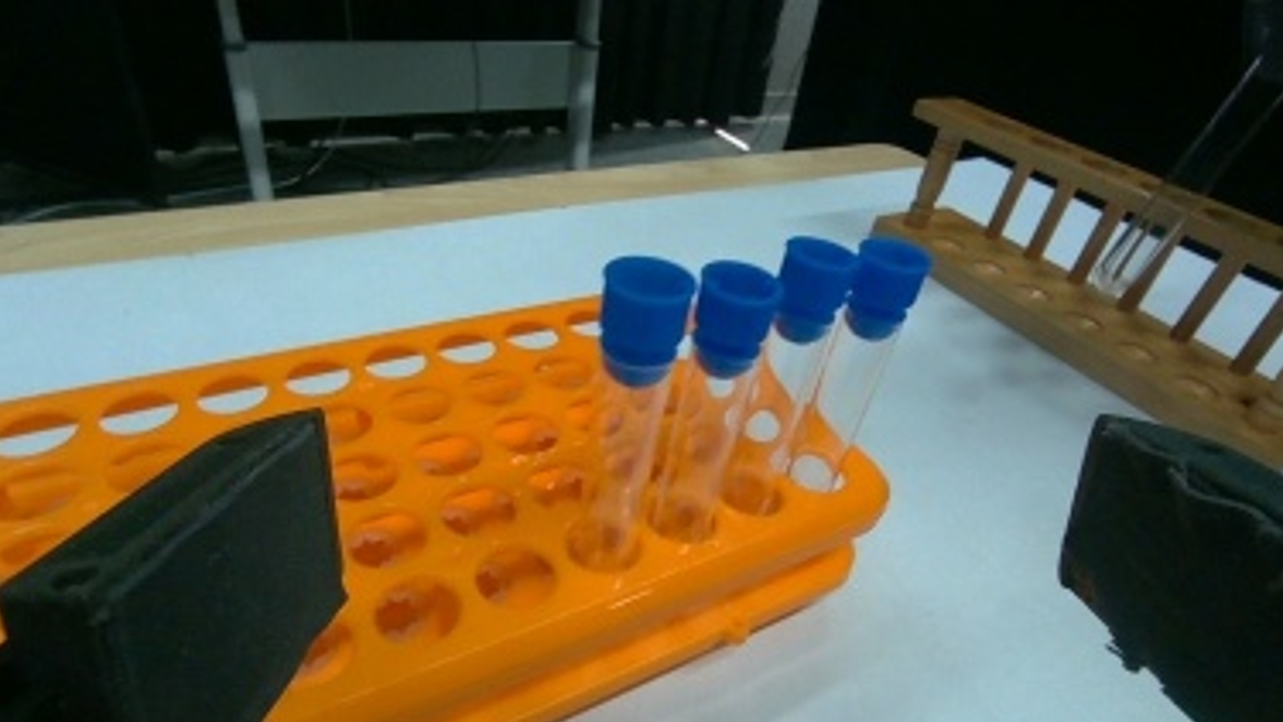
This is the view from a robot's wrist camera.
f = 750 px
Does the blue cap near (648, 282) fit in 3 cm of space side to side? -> Yes.
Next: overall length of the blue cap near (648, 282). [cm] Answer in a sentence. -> The length of the blue cap near (648, 282) is about 2.3 cm.
